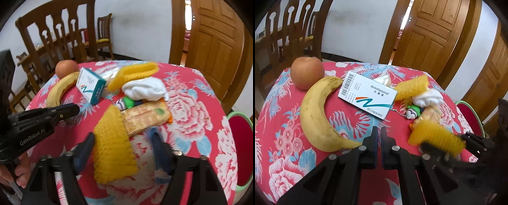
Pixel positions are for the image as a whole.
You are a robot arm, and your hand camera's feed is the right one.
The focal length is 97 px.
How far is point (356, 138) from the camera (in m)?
0.13
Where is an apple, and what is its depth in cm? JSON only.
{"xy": [307, 72], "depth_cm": 12.5}
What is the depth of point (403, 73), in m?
0.31
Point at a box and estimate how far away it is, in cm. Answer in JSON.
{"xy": [368, 97], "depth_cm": 14.8}
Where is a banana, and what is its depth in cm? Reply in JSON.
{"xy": [316, 113], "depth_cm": 10.0}
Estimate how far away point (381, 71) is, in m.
0.28
